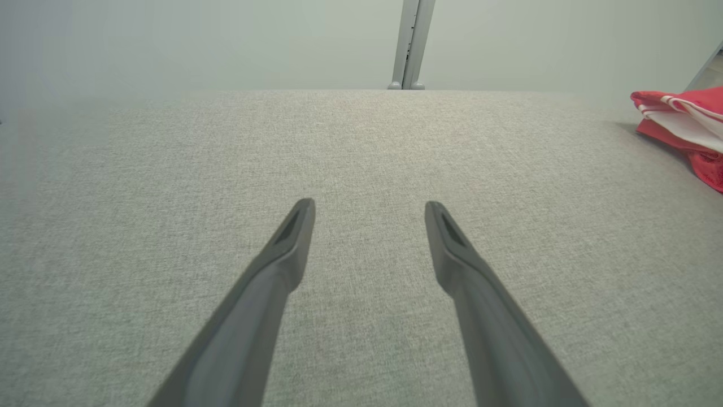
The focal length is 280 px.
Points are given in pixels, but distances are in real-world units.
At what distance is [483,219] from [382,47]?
0.614m

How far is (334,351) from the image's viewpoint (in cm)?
13.2

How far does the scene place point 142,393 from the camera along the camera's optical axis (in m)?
0.112

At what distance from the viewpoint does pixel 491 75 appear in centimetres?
77.9

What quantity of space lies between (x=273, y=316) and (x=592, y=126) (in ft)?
1.397

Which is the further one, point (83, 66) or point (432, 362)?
point (83, 66)

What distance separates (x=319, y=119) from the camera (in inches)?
11.23

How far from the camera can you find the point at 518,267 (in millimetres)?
172

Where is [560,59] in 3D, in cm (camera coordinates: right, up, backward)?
(58.0, 39.4, -78.1)

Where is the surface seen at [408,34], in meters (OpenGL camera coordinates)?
(0.116, 0.394, -0.671)

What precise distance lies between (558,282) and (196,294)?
21.1 centimetres

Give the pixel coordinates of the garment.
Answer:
(686, 121)

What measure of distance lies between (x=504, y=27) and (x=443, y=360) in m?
0.833

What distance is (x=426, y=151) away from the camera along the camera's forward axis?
0.254 metres

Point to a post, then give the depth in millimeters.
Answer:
[411, 44], 691 millimeters

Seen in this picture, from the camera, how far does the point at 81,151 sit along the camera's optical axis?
0.226 metres

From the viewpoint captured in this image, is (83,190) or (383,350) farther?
(83,190)

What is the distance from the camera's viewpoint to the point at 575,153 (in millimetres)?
276

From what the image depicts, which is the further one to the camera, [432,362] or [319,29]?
[319,29]
